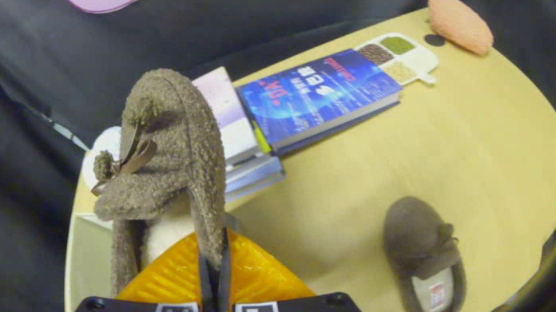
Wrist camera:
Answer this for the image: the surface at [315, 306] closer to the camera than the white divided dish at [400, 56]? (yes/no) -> yes
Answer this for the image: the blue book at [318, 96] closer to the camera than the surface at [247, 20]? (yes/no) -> yes
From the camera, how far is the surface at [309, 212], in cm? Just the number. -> 38.5
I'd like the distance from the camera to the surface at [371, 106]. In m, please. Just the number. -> 0.417
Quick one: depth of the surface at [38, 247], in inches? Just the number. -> 17.7
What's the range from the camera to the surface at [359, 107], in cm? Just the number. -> 40.8
